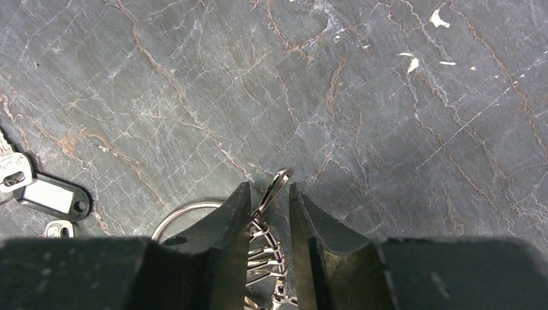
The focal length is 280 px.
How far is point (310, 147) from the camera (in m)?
0.153
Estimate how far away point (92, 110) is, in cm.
15.9
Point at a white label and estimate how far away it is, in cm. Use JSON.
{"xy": [42, 193], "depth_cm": 16.5}
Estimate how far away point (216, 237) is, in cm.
7.7
